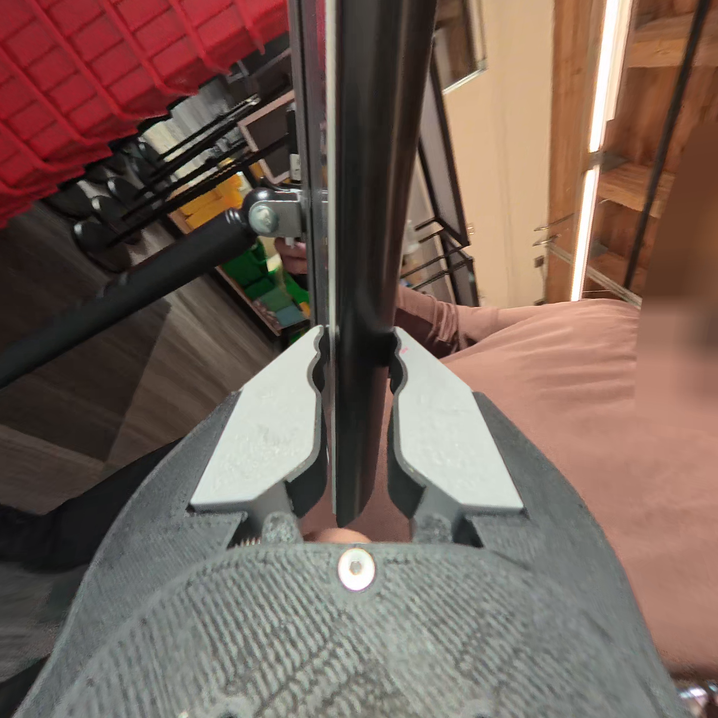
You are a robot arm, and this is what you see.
Depth-wise, of the spot at pixel (46, 350) and the spot at pixel (436, 159), the nearer is the spot at pixel (46, 350).
Of the spot at pixel (514, 51) and the spot at pixel (98, 197), the more distant from the viewpoint is the spot at pixel (514, 51).
Behind the spot at pixel (171, 455), at a greater camera distance, sits the spot at pixel (40, 232), by 104 cm.
